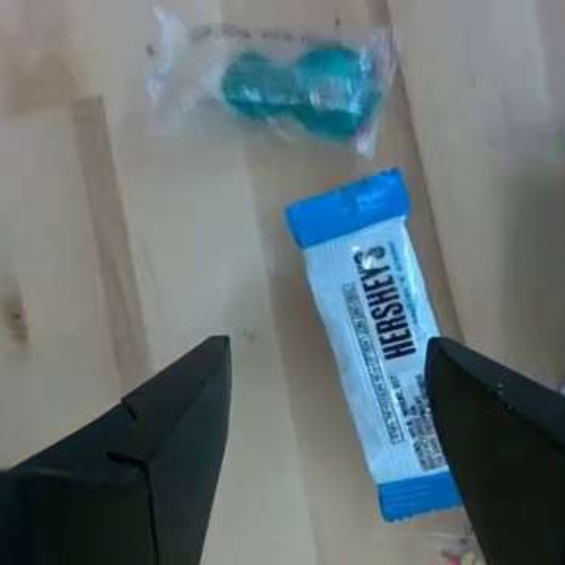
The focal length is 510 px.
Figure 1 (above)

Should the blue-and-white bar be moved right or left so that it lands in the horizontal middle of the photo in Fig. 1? left
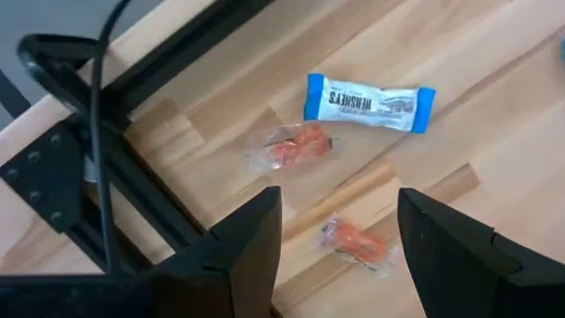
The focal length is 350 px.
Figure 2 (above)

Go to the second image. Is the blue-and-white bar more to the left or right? right
